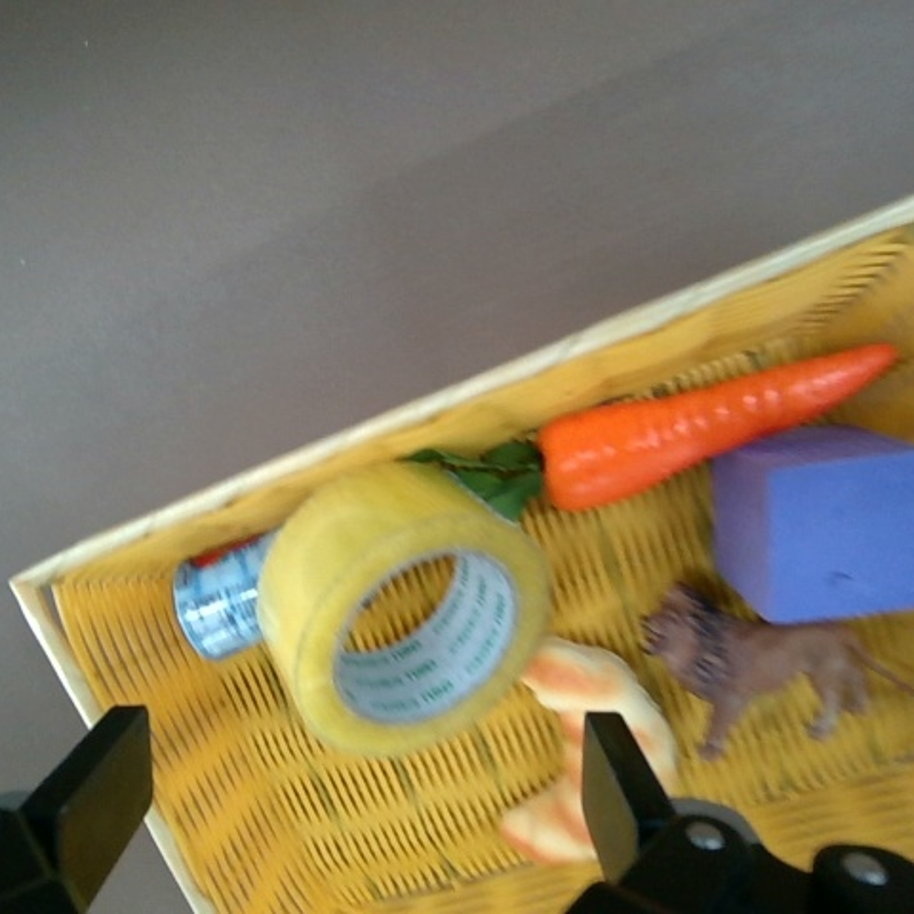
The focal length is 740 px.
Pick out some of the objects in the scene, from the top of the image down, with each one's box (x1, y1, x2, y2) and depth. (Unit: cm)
1. orange toy carrot: [539, 345, 897, 510]; 30.0 cm
2. yellow tape roll: [259, 463, 550, 756]; 26.7 cm
3. blue can: [173, 531, 276, 661]; 31.1 cm

